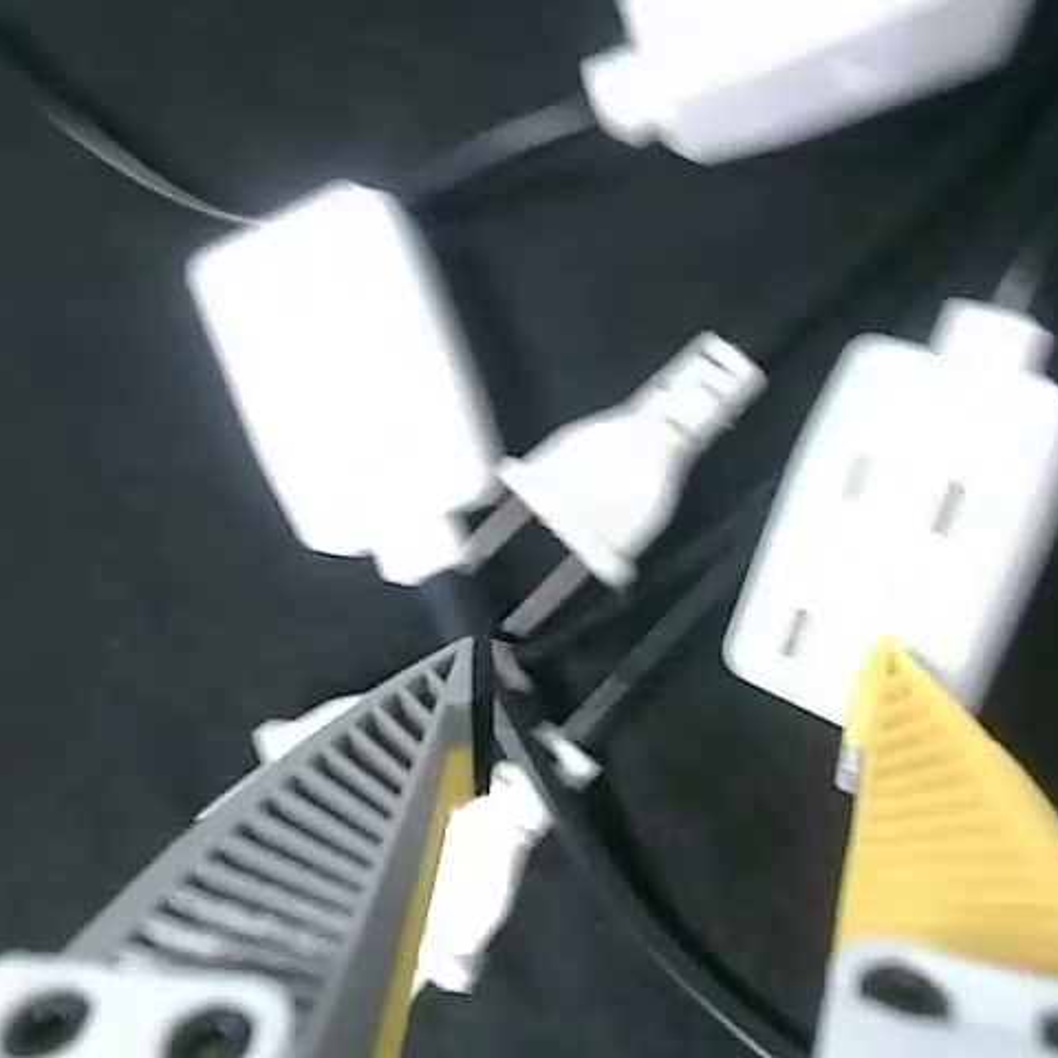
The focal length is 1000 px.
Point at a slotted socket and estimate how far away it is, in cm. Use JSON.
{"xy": [913, 532], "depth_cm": 12.8}
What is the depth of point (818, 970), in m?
0.147
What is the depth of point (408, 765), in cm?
10.7
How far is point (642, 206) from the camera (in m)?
0.156
